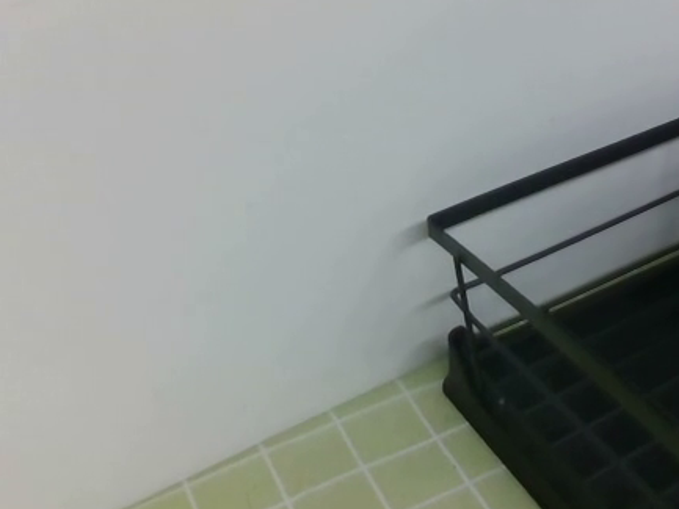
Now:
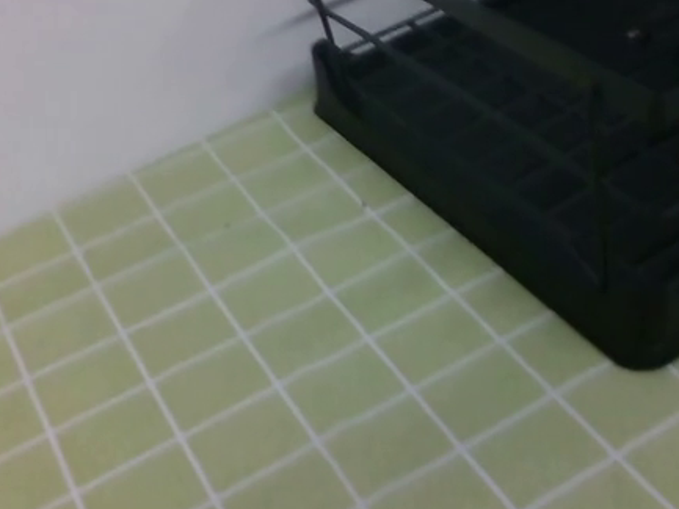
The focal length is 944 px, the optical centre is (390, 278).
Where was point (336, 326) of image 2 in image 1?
out of view
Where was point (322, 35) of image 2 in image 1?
[461, 323]
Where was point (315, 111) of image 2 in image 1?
[445, 391]
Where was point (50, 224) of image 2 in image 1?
[182, 501]
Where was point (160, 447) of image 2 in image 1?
out of view
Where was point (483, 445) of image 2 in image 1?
out of view
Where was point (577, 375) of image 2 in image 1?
out of view
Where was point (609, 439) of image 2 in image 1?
out of view
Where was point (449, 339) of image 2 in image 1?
out of view
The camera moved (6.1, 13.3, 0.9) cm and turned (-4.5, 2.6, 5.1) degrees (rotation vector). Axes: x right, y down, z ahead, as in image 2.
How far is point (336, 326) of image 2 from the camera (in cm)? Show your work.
Same point in image 1: out of view, so can't triangulate
Estimated depth ≈ 46.8 cm
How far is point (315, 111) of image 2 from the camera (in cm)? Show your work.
Same point in image 1: (445, 391)
Lens distortion: small
With the camera's turn undone = (445, 391) rotated by (4.5, -2.6, -5.1) degrees = (408, 313)
Disparity in y = 313 - 111 = 202 px
Pixels from centre = 313 - 278 = 35 px
Depth = (focal length · move down - pixels from centre · move ahead) / disparity = (944 · 13.3 - 35 · 0.9) / 202 = (12555.2 - 31.5) / 202 = 12523.7 / 202 = 62.0 cm
